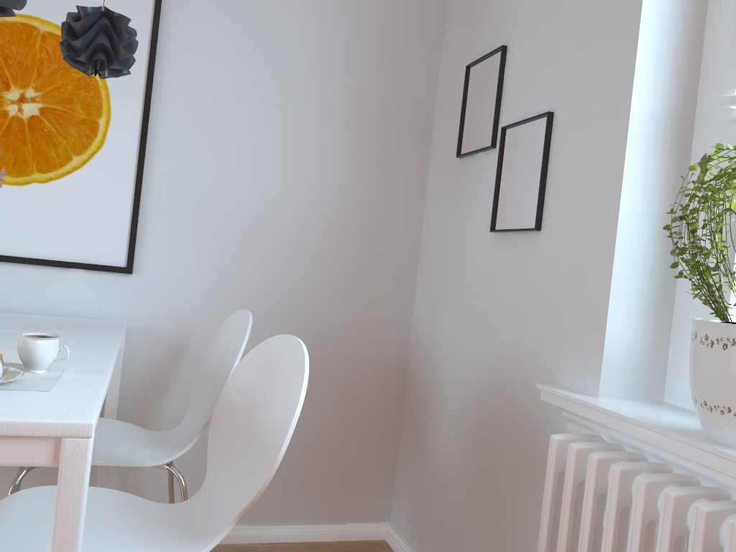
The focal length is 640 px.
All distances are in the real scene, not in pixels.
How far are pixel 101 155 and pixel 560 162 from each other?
1454mm

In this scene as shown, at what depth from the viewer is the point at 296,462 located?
93.4 inches

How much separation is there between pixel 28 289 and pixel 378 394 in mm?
1291

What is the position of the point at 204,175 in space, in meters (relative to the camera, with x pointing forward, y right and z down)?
(2.23, -0.51, -0.33)

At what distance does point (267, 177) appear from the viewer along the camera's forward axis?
7.55ft

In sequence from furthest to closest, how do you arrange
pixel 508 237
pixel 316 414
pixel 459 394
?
pixel 316 414 > pixel 459 394 > pixel 508 237

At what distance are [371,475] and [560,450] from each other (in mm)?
1232

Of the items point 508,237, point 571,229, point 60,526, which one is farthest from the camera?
point 508,237

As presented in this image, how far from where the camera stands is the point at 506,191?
1.89 m

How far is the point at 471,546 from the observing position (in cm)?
190

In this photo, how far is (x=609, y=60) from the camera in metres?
1.52

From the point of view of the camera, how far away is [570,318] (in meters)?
1.56

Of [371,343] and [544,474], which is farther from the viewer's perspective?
[371,343]

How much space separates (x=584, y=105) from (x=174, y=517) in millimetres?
1382

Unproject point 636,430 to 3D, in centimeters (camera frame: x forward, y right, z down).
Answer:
(124, 56, 31)

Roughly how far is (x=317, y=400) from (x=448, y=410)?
52 cm

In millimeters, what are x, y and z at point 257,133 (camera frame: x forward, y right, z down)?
(2283, -327, -486)

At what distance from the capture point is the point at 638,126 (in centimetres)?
144

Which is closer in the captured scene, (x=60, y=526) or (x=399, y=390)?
(x=60, y=526)

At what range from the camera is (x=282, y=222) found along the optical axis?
2321mm

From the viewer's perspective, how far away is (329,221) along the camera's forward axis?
238cm

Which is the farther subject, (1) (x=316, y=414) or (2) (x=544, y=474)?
(1) (x=316, y=414)

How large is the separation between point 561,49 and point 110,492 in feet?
5.23
